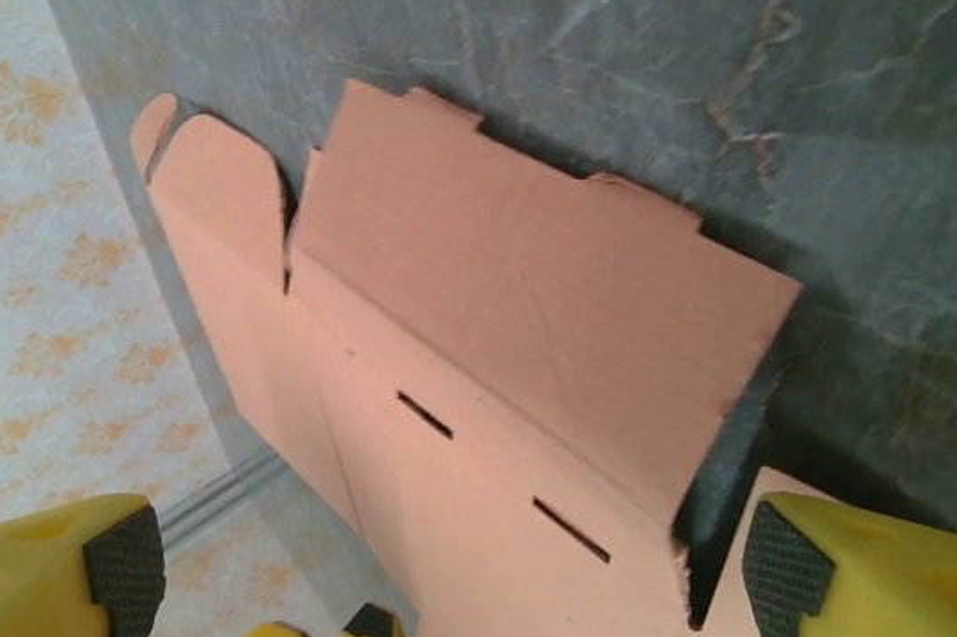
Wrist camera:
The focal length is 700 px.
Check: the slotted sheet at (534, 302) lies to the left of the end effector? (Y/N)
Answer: N.
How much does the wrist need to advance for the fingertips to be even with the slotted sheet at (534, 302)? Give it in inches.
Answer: Estimated 1.4 inches.
